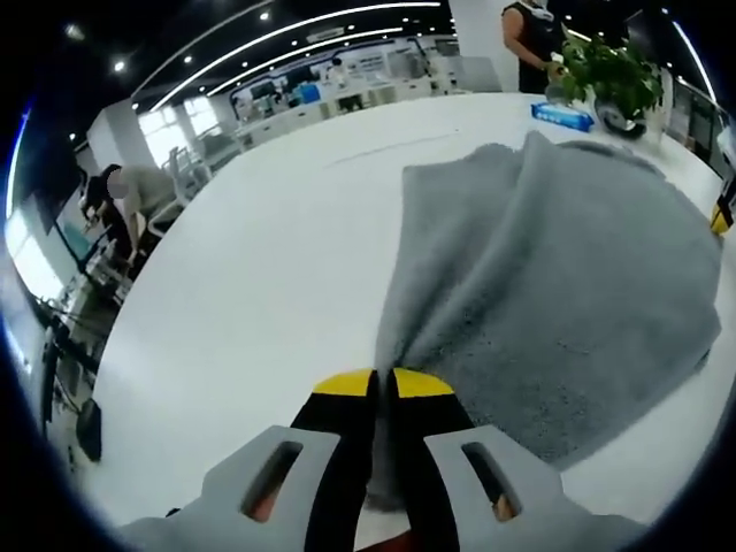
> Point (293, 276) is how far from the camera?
Along the camera's viewing axis, point (293, 276) is 0.207 metres out.
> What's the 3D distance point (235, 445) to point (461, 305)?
A string stretched from point (235, 445) to point (461, 305) would measure 0.172 metres.
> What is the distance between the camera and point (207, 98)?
The camera depth at point (207, 98) is 3.631 metres.
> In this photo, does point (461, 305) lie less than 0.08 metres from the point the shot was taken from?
no
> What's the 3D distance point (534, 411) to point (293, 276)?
The distance of point (534, 411) from point (293, 276) is about 0.204 metres.
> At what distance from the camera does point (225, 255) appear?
The z-distance from the camera to point (225, 255) is 0.268 metres.
